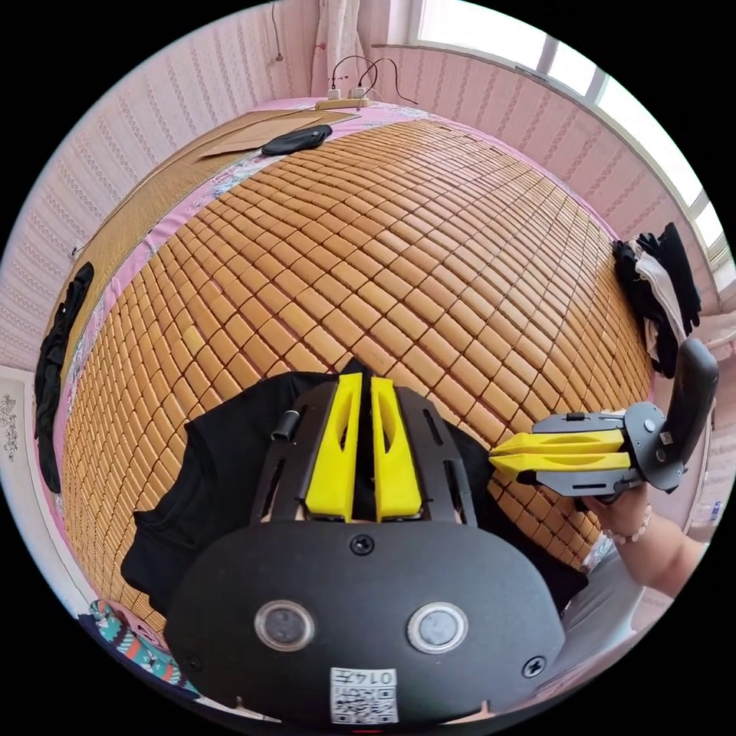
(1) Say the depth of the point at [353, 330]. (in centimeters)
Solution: roughly 19.6 cm
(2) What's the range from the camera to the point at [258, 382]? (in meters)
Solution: roughly 0.184 m
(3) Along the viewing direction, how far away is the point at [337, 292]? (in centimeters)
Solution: roughly 20.5 cm
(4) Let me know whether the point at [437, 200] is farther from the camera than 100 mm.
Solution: yep
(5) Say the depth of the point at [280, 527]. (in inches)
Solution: roughly 1.9 in
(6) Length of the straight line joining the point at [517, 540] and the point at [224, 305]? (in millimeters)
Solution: roughly 400 mm
